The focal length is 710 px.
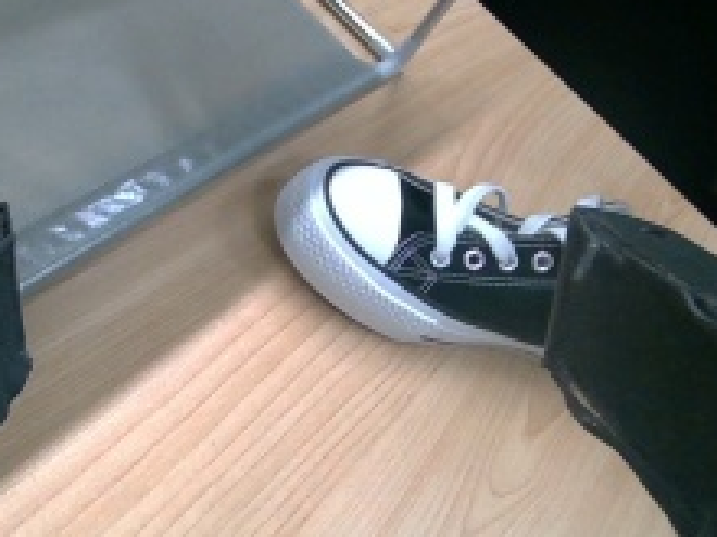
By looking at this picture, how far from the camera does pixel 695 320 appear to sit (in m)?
0.08

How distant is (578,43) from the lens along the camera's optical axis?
2.240 ft

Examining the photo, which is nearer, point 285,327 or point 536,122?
point 285,327

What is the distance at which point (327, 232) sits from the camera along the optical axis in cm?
32.3

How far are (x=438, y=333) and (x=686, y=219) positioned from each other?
30.0cm

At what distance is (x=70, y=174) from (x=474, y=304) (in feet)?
0.65

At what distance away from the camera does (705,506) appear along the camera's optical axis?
0.278 ft

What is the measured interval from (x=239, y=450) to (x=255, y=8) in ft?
0.92

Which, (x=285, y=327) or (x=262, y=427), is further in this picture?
(x=285, y=327)

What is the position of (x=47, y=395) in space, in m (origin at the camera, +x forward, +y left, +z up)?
(0.260, 0.121, -0.050)

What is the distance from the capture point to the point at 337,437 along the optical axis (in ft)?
1.05

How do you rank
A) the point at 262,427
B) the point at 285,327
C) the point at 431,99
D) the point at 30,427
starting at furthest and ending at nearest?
1. the point at 431,99
2. the point at 285,327
3. the point at 262,427
4. the point at 30,427

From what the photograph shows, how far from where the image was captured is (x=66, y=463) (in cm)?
25.2

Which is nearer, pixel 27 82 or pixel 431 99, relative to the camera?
pixel 27 82

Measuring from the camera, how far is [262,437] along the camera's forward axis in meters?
0.30

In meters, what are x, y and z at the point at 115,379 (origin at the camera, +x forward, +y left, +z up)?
(0.278, 0.099, -0.045)

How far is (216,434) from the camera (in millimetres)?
289

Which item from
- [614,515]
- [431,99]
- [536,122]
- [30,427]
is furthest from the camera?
[536,122]

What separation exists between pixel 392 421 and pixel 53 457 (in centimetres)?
15.5

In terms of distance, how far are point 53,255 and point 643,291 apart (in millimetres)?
251

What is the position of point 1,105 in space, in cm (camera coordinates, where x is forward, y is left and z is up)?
(30.9, 16.7, 7.7)

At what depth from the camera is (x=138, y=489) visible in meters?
0.26

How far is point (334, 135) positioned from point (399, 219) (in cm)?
10.5
